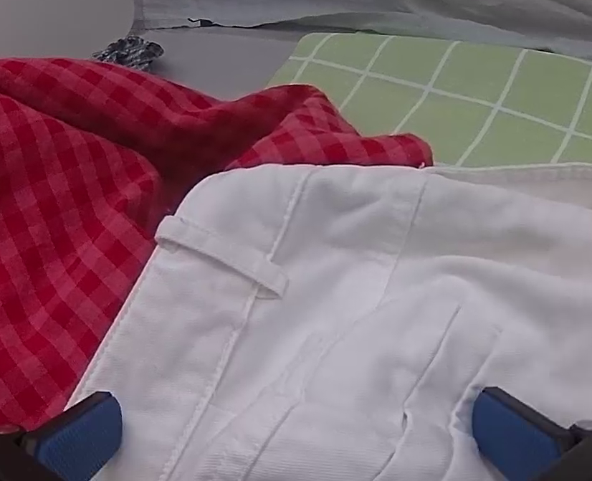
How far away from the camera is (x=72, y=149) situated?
7.79 inches

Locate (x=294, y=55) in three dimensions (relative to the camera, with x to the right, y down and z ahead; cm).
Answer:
(-0.1, -11.0, 30.6)

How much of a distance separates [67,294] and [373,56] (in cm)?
20.2

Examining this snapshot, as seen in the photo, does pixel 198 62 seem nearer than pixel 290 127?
No

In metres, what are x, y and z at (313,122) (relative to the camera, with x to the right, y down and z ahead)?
(0.007, -0.048, 0.217)

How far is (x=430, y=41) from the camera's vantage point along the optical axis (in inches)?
10.88

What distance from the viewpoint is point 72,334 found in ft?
0.546

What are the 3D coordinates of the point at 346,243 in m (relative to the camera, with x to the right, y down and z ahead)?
(0.016, 0.001, 0.173)

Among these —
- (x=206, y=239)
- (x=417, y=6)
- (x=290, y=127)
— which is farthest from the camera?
(x=417, y=6)

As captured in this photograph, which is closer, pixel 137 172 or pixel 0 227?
pixel 0 227

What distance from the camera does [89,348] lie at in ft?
0.537

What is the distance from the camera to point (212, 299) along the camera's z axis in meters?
0.161

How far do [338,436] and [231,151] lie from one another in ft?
0.462

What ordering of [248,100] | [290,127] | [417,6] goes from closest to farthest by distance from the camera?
[290,127]
[248,100]
[417,6]

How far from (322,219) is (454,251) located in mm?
44

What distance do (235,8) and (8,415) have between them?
0.382m

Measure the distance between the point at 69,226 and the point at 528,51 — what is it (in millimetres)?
234

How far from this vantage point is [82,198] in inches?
7.71

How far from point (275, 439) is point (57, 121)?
15.1 centimetres

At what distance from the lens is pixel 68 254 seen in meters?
0.186

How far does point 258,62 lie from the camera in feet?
1.163

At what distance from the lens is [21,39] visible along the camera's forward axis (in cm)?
42.6
